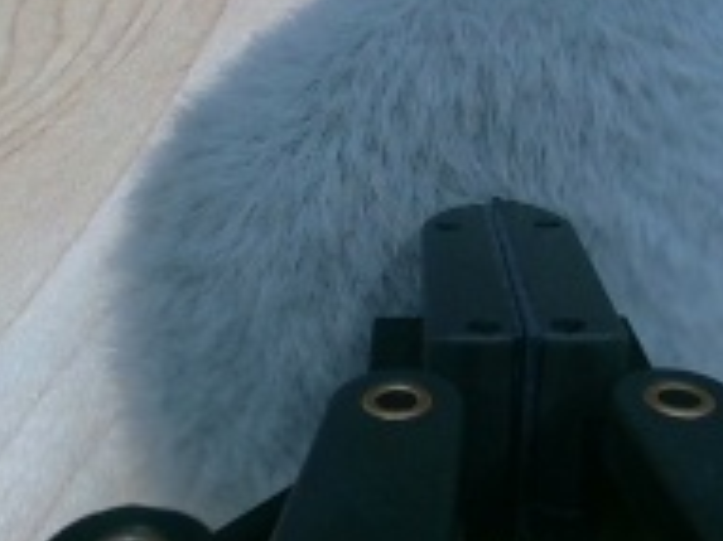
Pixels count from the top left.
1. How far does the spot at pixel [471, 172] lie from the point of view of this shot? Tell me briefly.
Roughly 11.7cm.
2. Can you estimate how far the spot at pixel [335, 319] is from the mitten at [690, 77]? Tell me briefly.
About 6.5cm.
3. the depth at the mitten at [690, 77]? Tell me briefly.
Around 12.1cm.
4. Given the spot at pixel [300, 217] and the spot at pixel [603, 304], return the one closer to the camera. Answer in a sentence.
The spot at pixel [603, 304] is closer.
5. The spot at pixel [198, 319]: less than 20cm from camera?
yes
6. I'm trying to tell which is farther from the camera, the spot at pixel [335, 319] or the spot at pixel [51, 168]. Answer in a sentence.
I'd go with the spot at pixel [51, 168].
